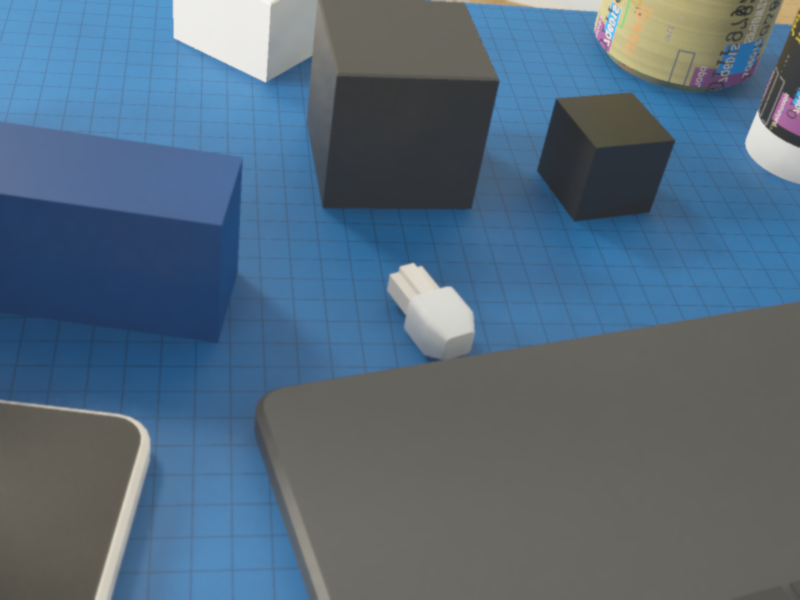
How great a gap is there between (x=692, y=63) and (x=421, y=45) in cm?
15.3

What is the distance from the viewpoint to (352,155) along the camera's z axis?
36.2 cm

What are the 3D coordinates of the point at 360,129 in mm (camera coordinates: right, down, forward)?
(-13, -56, 355)

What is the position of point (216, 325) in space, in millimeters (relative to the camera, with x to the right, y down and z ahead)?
(-54, 7, 315)

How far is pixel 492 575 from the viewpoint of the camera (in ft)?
0.843

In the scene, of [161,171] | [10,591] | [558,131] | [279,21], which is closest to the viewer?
[10,591]

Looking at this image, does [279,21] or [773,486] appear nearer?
[773,486]

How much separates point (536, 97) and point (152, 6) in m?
0.170

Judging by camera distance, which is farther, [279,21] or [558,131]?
[279,21]

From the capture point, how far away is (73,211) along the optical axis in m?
0.291

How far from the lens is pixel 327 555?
0.255 meters

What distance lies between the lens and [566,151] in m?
0.388

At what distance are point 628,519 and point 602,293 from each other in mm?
104

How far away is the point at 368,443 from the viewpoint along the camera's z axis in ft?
0.927

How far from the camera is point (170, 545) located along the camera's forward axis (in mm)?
265

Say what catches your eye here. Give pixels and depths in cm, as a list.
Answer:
- cube (398,104): 35.1 cm

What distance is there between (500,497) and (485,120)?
140mm

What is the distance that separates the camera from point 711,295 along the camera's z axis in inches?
14.49
